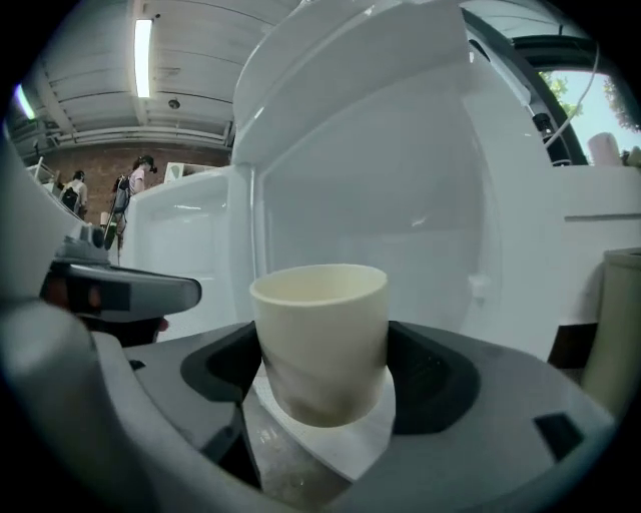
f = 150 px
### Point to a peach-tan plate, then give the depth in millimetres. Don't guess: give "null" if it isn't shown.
null

### Tell me if the spot at <196, 270> is nearer to the camera than 100 mm. (yes/no)
No.

### How far away does the spot at <269, 134> sit from the point where this was shot in millimetres?
143 mm.

